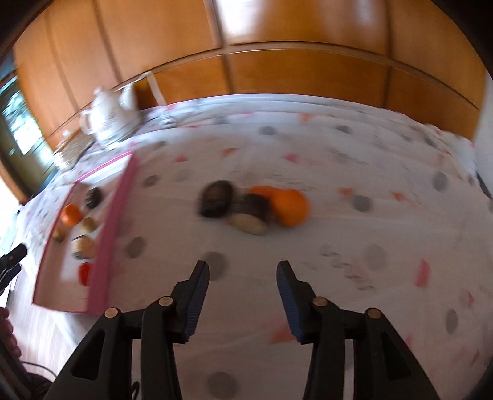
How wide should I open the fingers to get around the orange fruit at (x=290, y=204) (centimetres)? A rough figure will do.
3 centimeters
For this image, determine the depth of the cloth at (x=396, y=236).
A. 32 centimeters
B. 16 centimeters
B.
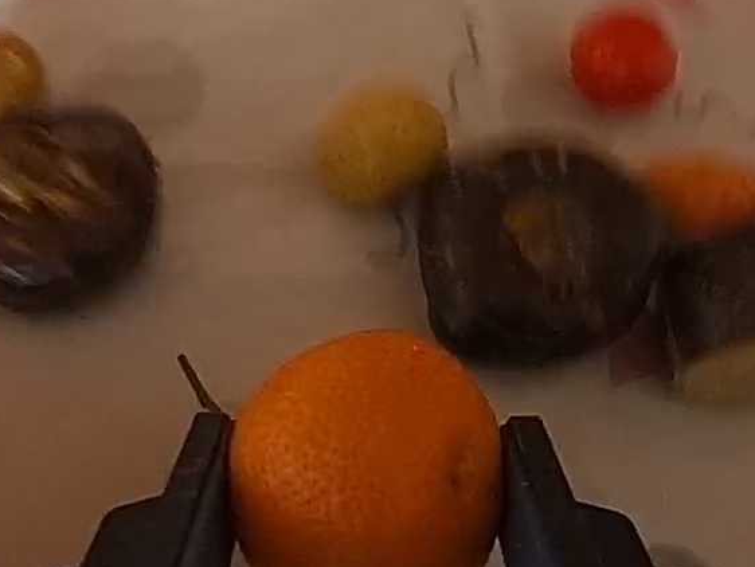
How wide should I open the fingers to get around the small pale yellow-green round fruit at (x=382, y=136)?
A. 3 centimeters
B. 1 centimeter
A.
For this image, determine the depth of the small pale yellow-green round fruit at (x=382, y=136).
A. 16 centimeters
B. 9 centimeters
A.
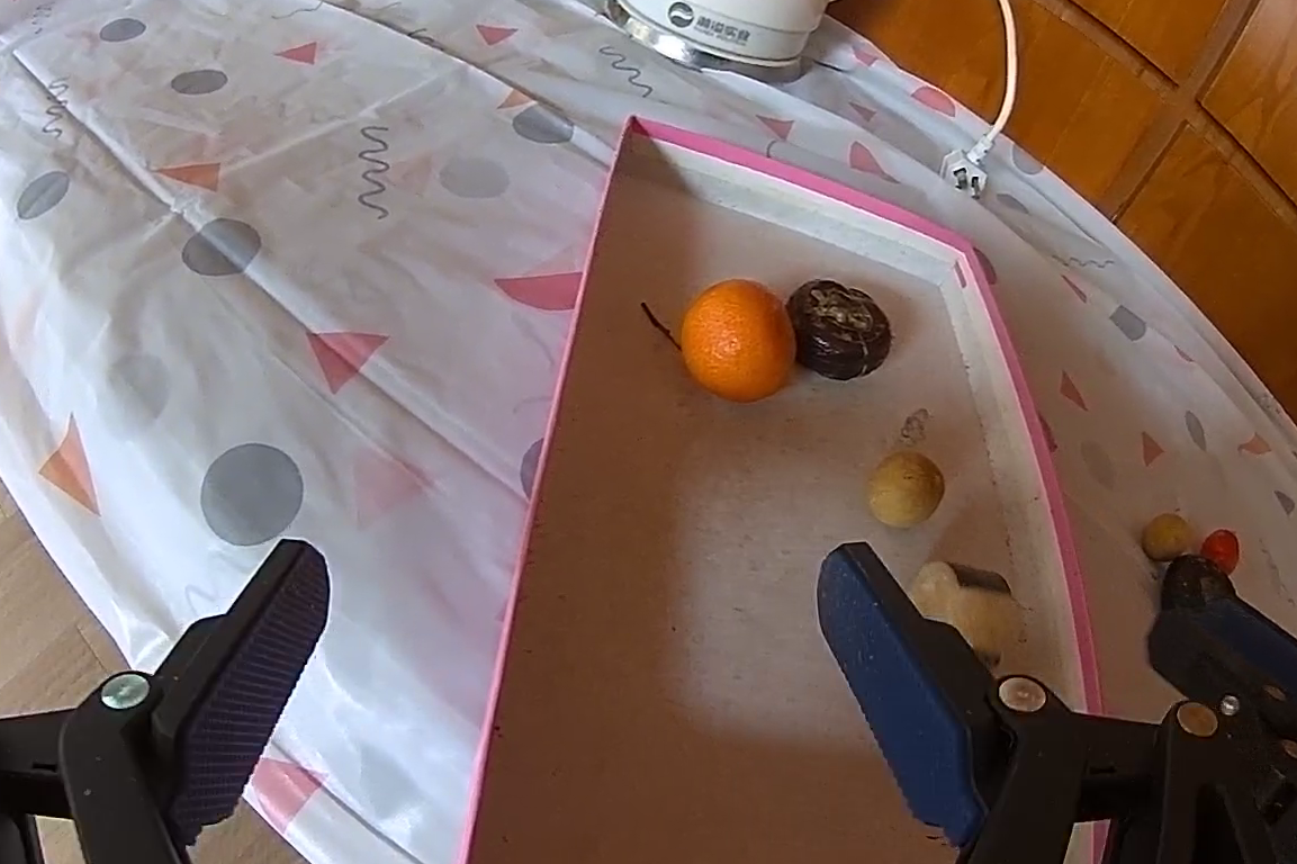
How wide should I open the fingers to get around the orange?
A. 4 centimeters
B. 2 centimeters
A.
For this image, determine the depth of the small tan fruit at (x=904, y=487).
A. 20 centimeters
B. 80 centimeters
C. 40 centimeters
A.
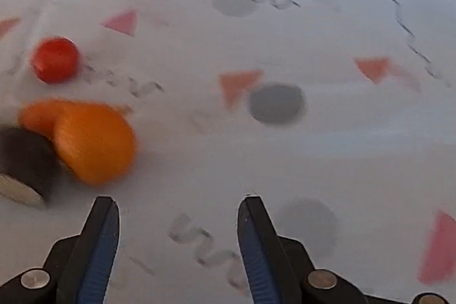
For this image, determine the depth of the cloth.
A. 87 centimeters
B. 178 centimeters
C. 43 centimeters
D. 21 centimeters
D.
